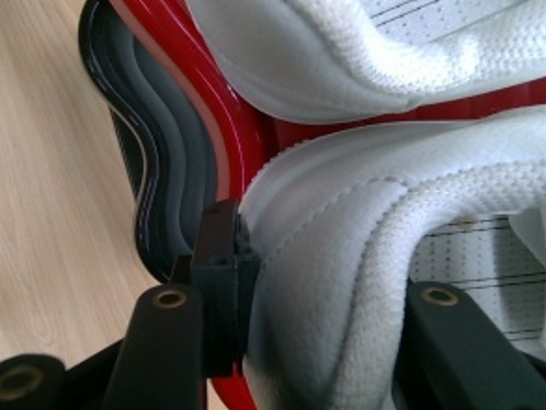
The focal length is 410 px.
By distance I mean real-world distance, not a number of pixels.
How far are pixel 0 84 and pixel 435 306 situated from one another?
0.439 meters

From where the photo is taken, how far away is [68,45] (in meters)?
0.393

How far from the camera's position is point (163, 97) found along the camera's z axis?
334mm

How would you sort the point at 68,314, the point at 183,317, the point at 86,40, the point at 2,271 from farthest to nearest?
the point at 68,314, the point at 2,271, the point at 86,40, the point at 183,317

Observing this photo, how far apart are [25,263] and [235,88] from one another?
1.217 ft

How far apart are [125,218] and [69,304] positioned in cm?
10.9

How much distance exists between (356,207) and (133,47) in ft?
1.014

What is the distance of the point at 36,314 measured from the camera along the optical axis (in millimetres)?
407

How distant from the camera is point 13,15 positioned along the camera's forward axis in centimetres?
37.0

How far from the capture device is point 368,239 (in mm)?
73

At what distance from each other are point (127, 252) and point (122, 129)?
0.441 ft

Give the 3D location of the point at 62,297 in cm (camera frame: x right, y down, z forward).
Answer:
(-22.5, 9.8, 41.6)

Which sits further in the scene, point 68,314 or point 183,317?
point 68,314

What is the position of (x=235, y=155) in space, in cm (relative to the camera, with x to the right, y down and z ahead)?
(-1.4, -1.8, 14.8)

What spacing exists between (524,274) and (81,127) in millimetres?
404

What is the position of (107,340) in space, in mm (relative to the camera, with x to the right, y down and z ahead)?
(-186, 152, 442)

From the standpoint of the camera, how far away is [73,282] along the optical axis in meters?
0.419

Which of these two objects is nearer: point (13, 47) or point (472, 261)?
point (472, 261)

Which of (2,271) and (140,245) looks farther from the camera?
(2,271)

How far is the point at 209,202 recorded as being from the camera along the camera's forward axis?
0.364 metres

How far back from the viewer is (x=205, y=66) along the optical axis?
136 mm

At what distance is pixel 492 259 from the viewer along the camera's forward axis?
0.424 ft

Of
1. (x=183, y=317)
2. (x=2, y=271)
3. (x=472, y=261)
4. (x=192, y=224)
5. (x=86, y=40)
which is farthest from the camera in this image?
(x=2, y=271)
